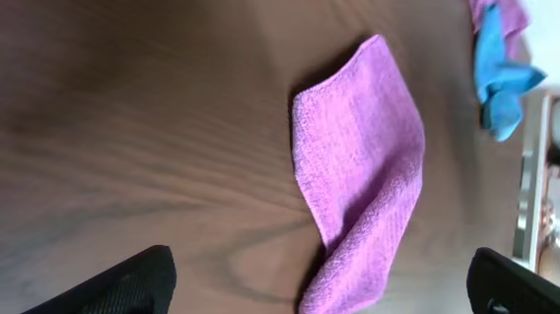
teleop check: sideways distance from claw to the cloth located at x=358, y=124?
a: right: 4cm
b: left: 4cm

a

